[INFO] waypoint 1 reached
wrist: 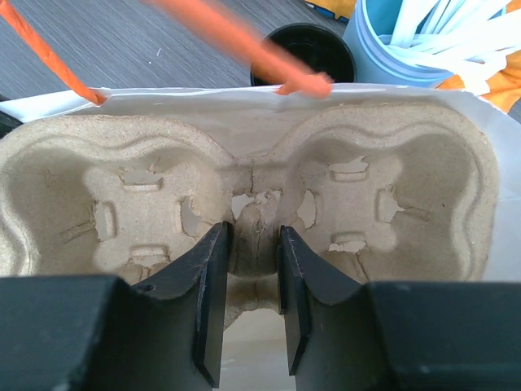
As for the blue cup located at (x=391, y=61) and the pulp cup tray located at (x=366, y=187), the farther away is the blue cup.
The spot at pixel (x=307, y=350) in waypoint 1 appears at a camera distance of 7 cm.
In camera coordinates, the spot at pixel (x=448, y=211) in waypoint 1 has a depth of 15 cm.
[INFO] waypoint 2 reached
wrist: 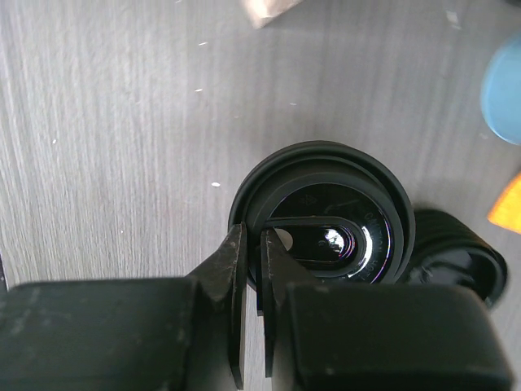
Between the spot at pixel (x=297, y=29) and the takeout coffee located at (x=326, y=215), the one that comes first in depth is the takeout coffee located at (x=326, y=215).
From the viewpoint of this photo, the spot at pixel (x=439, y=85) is 28 cm away.
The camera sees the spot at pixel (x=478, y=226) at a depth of 33 cm.
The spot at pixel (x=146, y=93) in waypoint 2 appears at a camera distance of 25 cm.
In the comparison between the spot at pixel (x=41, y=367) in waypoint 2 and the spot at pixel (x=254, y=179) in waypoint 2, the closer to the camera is the spot at pixel (x=41, y=367) in waypoint 2.
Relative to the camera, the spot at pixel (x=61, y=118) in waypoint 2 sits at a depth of 25 cm.
